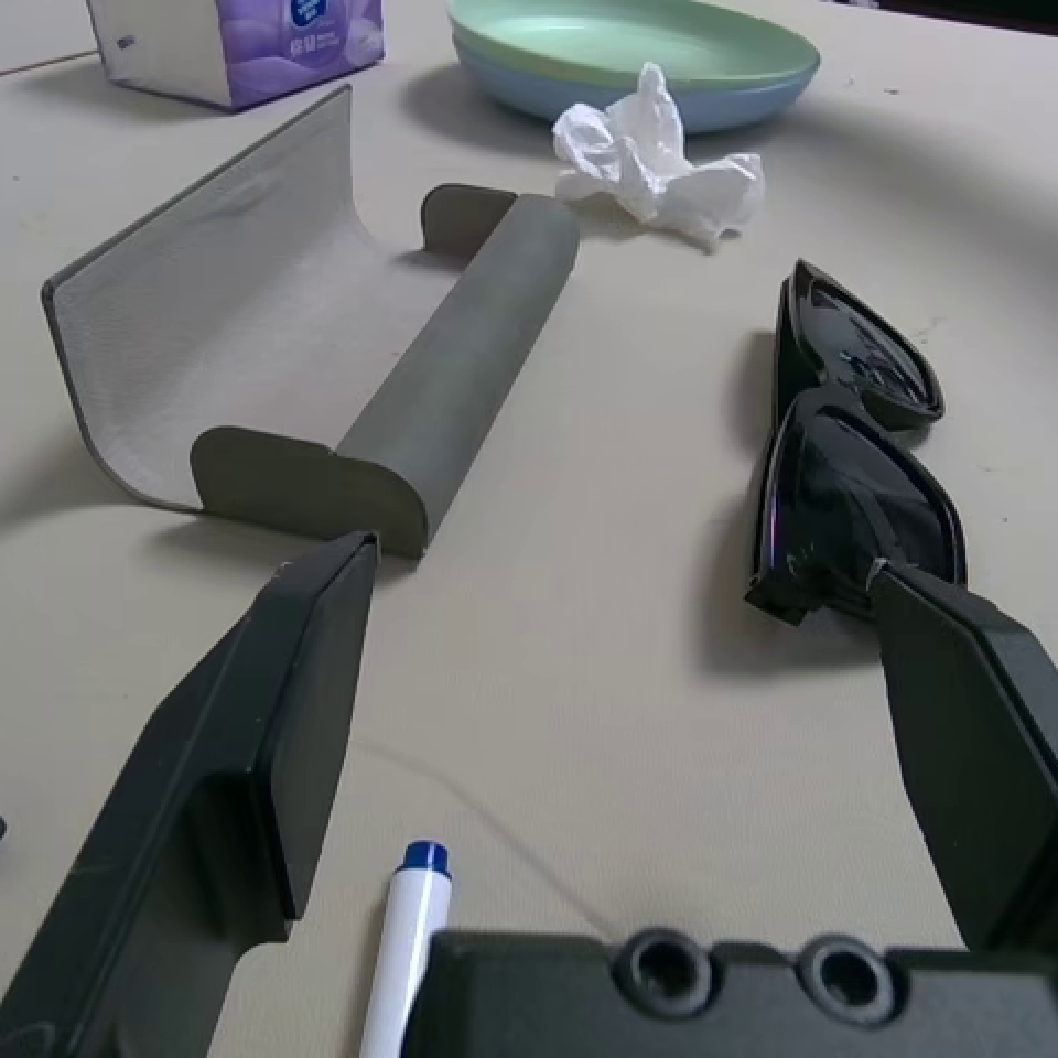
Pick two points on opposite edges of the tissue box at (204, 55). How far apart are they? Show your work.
Physical size ≈ 14.4 cm
Endpoints: (102, 55), (382, 55)
Apparent size = 382 - 102 = 280 px
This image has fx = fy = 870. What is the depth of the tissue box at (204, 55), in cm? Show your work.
Depth = focal length * physical size / apparent size = 870 * 14.4 / 280 = 44.7 cm
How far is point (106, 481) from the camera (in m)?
0.224
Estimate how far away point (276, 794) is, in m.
0.081
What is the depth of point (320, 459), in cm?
19.6
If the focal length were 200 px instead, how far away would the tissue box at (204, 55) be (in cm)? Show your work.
Depth = focal length * physical size / apparent size = 200 * 14.4 / 280 = 10.3 cm
